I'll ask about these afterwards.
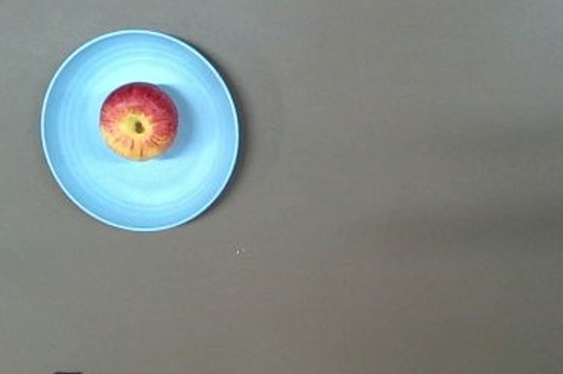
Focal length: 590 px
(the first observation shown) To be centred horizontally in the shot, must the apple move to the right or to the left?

Right.

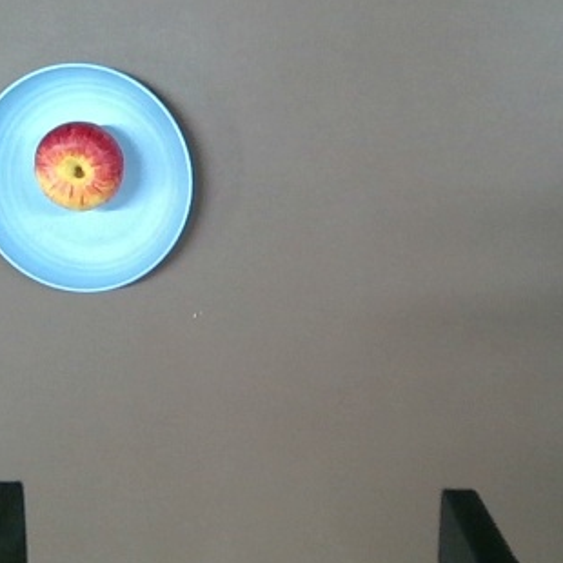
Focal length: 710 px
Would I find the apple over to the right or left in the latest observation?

Left.

